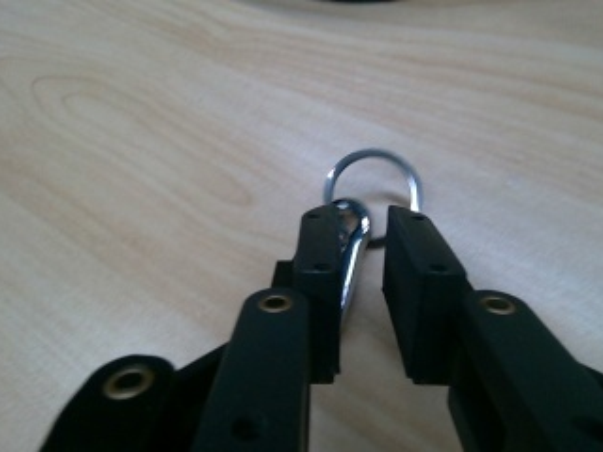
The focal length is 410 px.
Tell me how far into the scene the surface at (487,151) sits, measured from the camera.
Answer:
Looks like 13.3 cm.
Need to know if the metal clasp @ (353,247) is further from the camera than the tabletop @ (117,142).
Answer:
No.
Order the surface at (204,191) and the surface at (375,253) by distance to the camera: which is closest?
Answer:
The surface at (375,253) is nearer the lens.
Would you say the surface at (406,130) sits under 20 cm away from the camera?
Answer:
Yes.
